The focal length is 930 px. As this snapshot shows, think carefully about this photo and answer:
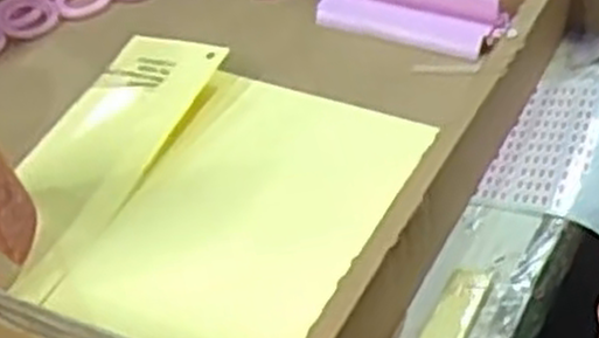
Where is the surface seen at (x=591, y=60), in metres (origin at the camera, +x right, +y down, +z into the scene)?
(0.177, -0.066, 0.553)

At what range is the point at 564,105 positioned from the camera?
526 mm

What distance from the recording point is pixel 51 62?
59.4 cm

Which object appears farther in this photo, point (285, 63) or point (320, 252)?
point (285, 63)

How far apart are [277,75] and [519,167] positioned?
0.15 metres

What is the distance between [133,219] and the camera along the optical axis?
47.9cm

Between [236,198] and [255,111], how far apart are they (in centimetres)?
6.2

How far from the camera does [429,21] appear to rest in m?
0.58

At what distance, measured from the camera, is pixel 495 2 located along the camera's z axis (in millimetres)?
561

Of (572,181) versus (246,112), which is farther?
(246,112)

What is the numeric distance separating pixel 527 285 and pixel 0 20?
386 millimetres

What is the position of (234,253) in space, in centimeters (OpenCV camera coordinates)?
(-3.4, 4.4, 48.5)

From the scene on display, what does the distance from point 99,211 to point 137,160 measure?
4.7 centimetres

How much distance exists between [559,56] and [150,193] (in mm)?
260

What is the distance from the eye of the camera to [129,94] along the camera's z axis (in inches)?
21.49

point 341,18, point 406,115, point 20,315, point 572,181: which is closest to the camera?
point 20,315

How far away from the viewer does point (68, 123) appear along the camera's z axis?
530mm

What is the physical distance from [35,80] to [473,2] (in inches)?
10.53

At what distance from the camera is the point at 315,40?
59.1 cm

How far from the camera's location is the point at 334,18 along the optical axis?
60.3 centimetres

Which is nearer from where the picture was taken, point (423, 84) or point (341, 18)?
point (423, 84)

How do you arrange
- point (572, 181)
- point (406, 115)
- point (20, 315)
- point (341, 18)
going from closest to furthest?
point (20, 315) < point (572, 181) < point (406, 115) < point (341, 18)

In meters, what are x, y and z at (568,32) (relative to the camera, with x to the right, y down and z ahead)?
(0.165, -0.084, 0.564)
